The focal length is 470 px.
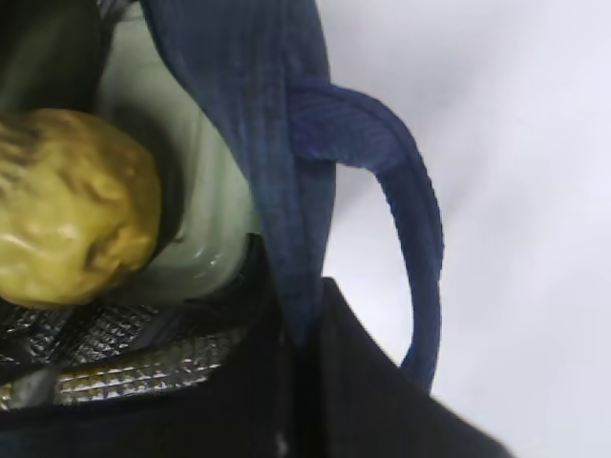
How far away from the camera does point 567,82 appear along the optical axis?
11.41 inches

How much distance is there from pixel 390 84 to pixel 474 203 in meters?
0.09

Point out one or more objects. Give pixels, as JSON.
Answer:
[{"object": "lunch box", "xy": [195, 181]}, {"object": "loop handle", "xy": [421, 239]}]

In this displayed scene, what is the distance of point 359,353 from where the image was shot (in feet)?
0.27

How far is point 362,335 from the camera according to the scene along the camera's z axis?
0.293 feet

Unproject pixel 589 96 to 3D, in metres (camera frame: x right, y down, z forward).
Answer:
(0.173, -0.070, 0.289)

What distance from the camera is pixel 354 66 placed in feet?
0.96

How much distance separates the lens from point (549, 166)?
28.8 cm

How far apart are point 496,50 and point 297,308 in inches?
10.08

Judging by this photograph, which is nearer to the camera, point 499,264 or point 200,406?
point 200,406

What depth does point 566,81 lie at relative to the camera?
290 millimetres

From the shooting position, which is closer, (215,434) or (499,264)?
(215,434)

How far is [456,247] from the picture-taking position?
28.8 centimetres

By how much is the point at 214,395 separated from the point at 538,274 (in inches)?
10.50

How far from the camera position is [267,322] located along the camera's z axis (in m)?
0.09

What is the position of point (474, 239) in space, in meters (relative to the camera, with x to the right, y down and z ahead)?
(0.102, 0.017, 0.288)

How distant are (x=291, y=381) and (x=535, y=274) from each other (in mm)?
253
